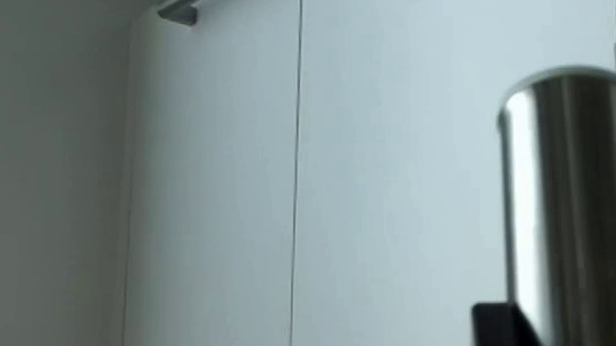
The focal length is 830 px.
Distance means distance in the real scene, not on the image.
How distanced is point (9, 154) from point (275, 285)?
1.154 feet

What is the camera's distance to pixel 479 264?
0.47 meters

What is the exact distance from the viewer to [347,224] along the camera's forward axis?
57.8 cm

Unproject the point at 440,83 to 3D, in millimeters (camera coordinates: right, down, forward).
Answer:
(84, -56, 527)

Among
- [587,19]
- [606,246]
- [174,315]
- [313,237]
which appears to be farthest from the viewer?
[174,315]

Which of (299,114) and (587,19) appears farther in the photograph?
(299,114)

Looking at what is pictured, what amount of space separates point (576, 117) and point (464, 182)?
1.114 feet

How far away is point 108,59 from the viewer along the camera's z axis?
92.4cm

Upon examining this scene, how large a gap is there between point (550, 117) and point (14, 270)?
0.75 meters

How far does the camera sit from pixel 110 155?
904mm

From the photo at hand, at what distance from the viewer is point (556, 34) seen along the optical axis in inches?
17.95

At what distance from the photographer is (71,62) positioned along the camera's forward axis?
0.90 metres

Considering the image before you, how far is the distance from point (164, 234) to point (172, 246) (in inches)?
0.81

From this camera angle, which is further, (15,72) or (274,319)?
(15,72)

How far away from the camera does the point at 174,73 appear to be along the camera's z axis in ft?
2.68

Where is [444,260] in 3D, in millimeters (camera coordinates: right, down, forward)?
(83, 53, 496)

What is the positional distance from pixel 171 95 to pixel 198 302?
0.21m

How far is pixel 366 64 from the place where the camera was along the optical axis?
0.59m

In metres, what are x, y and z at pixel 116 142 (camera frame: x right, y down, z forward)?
(-0.194, -0.029, 0.910)

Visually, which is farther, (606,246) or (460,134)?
(460,134)

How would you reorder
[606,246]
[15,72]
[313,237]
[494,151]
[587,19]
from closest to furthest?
1. [606,246]
2. [587,19]
3. [494,151]
4. [313,237]
5. [15,72]

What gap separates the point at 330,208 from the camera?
595 mm

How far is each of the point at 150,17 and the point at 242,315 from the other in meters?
0.35
